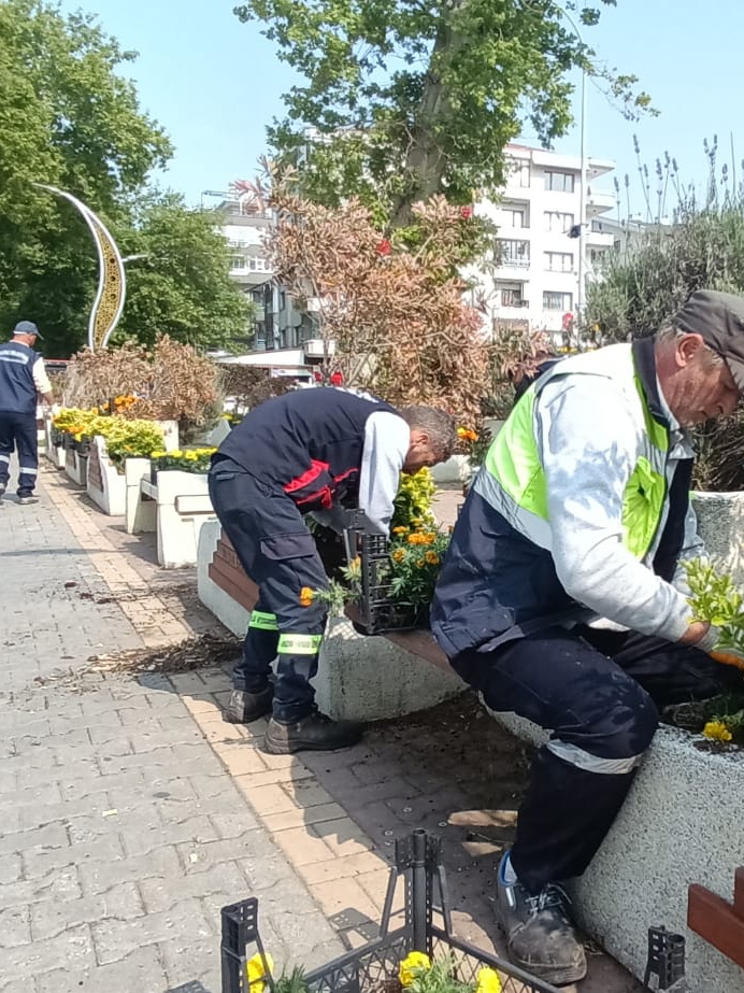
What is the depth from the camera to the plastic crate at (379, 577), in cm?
376.8
